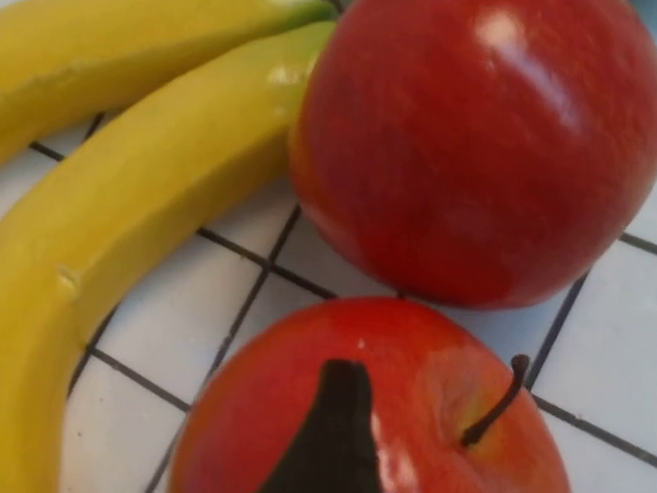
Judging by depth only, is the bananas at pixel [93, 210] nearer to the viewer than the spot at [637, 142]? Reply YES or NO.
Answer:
NO.
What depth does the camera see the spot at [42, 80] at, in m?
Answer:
Approximately 0.23 m.
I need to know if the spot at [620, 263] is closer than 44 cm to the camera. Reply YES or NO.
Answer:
YES.
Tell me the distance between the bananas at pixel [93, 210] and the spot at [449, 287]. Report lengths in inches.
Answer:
Approximately 4 in.
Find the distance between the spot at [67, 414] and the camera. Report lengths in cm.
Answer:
Approximately 23 cm.
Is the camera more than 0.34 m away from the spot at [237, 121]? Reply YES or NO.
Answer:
NO.
